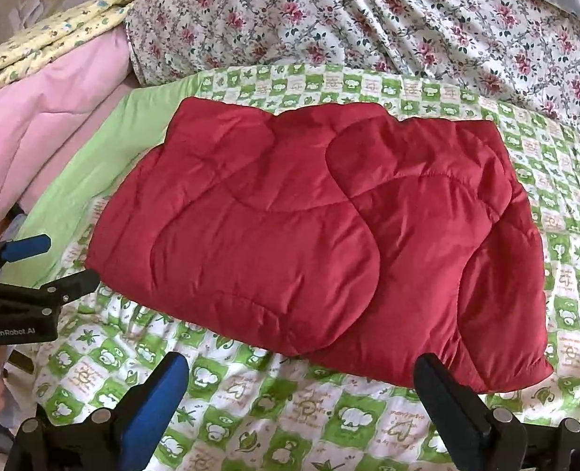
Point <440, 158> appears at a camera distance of 24 centimeters.
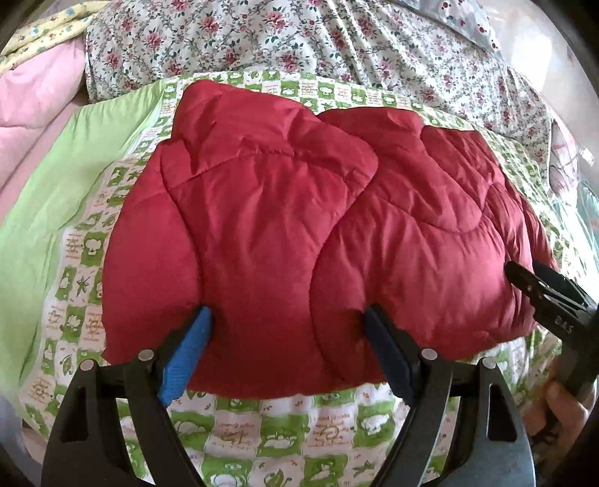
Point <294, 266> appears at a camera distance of 12 centimeters.
